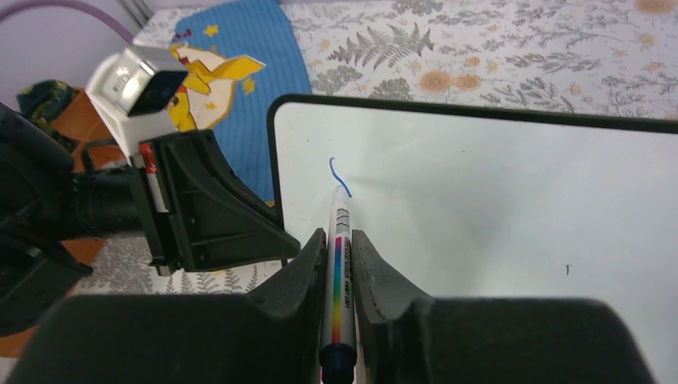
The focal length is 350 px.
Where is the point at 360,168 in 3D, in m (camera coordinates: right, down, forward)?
(0.011, -0.017, 0.214)

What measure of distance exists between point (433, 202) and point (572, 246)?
0.075m

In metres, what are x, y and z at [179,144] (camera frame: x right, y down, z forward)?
(-0.108, -0.034, 0.227)

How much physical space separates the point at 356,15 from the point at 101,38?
505mm

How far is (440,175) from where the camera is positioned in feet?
0.641

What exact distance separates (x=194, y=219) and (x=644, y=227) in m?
0.264

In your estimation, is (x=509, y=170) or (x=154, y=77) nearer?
(x=509, y=170)

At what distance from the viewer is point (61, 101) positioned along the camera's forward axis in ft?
1.696

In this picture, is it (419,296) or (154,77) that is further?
(154,77)

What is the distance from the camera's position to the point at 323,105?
205 mm

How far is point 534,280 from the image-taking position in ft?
0.657

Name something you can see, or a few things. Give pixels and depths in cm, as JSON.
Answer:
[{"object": "whiteboard", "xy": [496, 207], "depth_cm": 19.0}, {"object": "picture book", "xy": [239, 49], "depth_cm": 56.0}, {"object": "marker", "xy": [337, 279], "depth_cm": 10.9}]

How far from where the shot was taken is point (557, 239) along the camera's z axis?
0.184m

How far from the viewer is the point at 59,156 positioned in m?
0.234

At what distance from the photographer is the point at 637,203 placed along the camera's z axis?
6.36 inches

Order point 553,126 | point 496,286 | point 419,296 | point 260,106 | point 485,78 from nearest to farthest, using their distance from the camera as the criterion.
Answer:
point 419,296, point 553,126, point 496,286, point 485,78, point 260,106

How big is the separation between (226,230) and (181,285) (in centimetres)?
17.9

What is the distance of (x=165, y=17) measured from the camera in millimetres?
696
